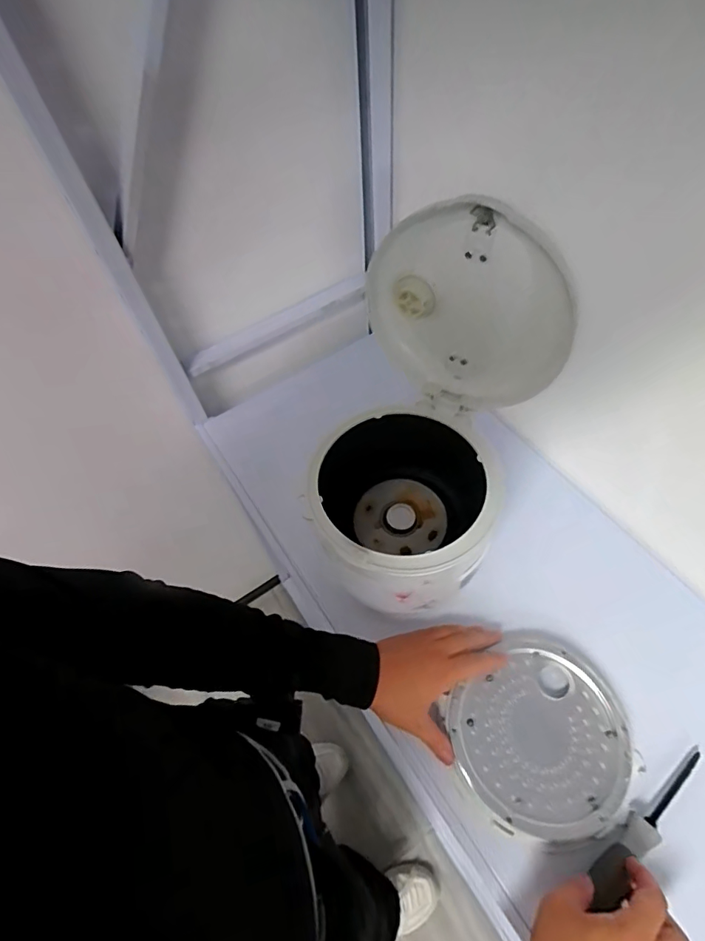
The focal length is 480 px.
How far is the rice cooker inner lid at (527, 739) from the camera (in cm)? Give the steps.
Endpoints: (466, 683), (605, 836)
Real size ≈ 22.5 cm
Apparent size = √((605 − 466)² + (836 − 683)²) = 207 px
Depth = focal length × real size ÷ apparent size = 480 × 22.5 ÷ 207 = 52.2 cm
